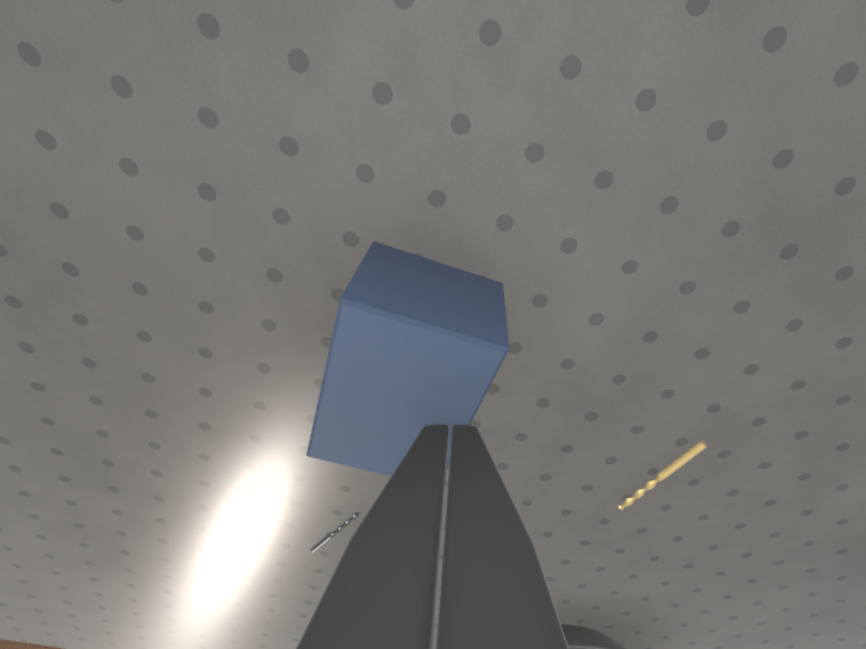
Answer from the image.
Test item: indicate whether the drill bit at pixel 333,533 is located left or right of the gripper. left
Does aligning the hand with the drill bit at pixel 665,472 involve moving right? yes
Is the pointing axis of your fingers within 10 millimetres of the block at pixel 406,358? no
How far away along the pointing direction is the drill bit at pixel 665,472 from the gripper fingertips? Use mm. 35 millimetres
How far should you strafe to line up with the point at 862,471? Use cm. 18.9 centimetres right
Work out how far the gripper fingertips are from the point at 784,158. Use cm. 12.6 centimetres
